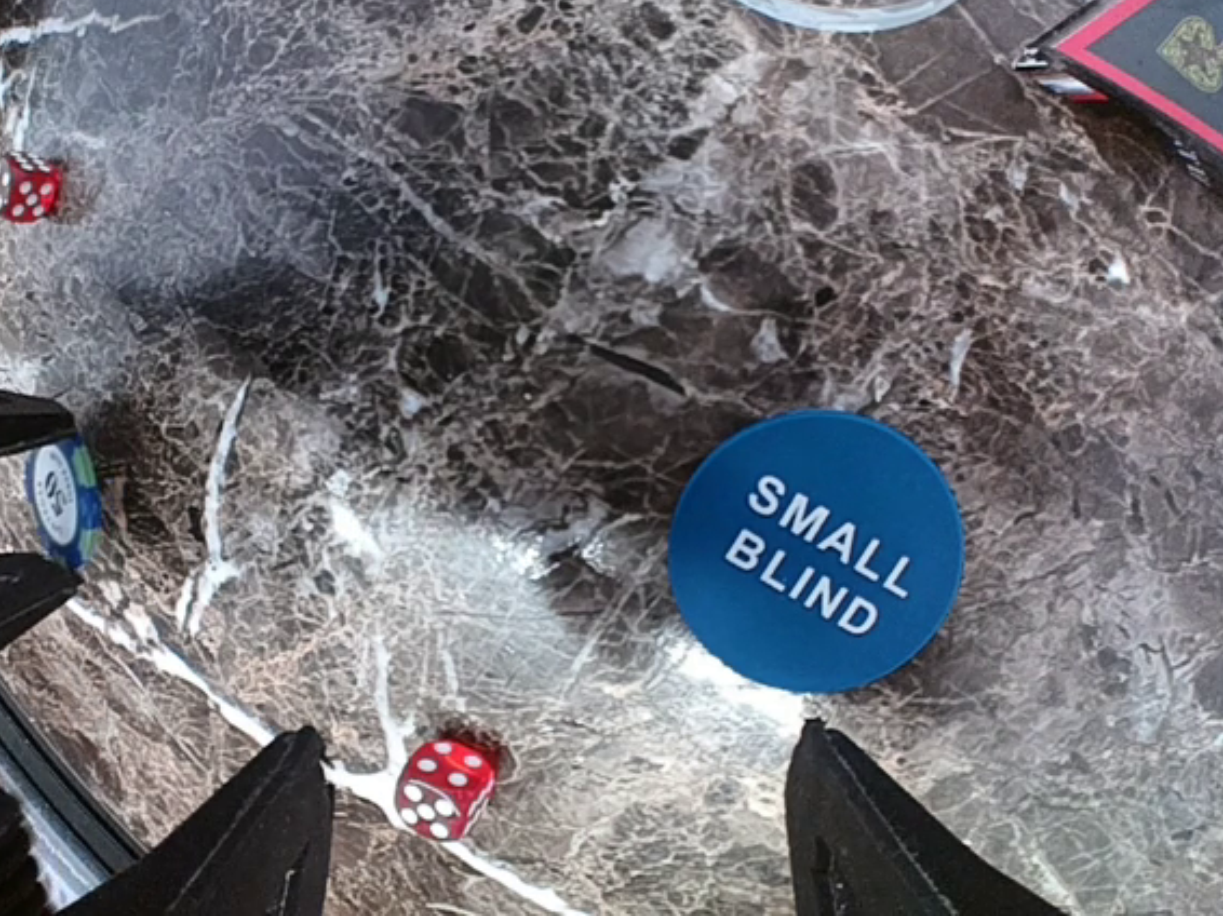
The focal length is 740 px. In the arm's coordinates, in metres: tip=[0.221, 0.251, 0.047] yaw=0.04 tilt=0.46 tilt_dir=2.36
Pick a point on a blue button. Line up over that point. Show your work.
Blue button: pixel (820, 536)
Where the gripper would land: (625, 663)
Error right in the picture ≈ 0.033 m
Error up in the picture ≈ 0.029 m
Picture right, in the arm's axes = (cos(yaw), sin(yaw)) = (cos(0.04), sin(0.04)) = (0.999, 0.040)
Picture up, in the arm's axes = (-sin(yaw), cos(yaw)) = (-0.040, 0.999)
Move = error right × picture right + error up × picture up = 0.033 × (0.999, 0.040) + 0.029 × (-0.040, 0.999) = (0.032, 0.030) m
New position = tip + move = (0.221, 0.251) + (0.032, 0.030) = (0.253, 0.281) m
Length of the move = √(0.032² + 0.030²) = 0.044 m
Lined up before moving (within 0.02 m)? 0.044 ≥ 0.02, so no
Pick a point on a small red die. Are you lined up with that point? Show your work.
Small red die: pixel (27, 182)
Where the gripper would land: (625, 663)
Error right in the picture ≈ -0.158 m
Error up in the picture ≈ 0.102 m
Picture right, in the arm's axes = (cos(yaw), sin(yaw)) = (cos(0.04), sin(0.04)) = (0.999, 0.040)
Picture up, in the arm's axes = (-sin(yaw), cos(yaw)) = (-0.040, 0.999)
Move = error right × picture right + error up × picture up = -0.158 × (0.999, 0.040) + 0.102 × (-0.040, 0.999) = (-0.162, 0.096) m
New position = tip + move = (0.221, 0.251) + (-0.162, 0.096) = (0.059, 0.347) m
Length of the move = √((-0.162)² + 0.096²) = 0.188 m
Lined up (within 0.02 m)? 0.188 ≥ 0.02, so no
